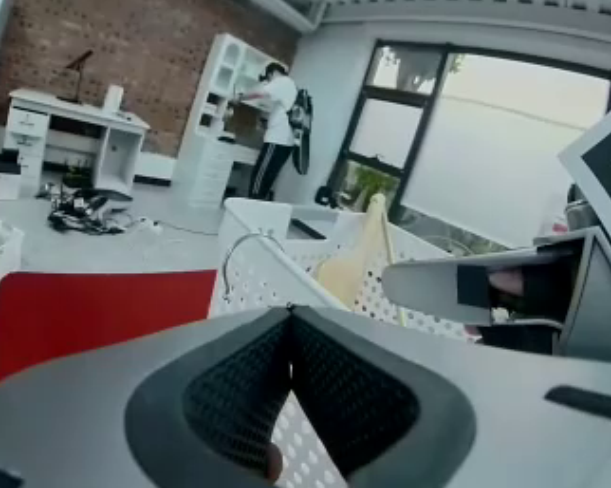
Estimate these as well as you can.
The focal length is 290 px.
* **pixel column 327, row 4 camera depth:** 2.95 meters
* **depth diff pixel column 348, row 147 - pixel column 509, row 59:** 1.35 meters
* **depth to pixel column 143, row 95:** 2.58 meters
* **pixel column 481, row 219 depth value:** 2.62 meters
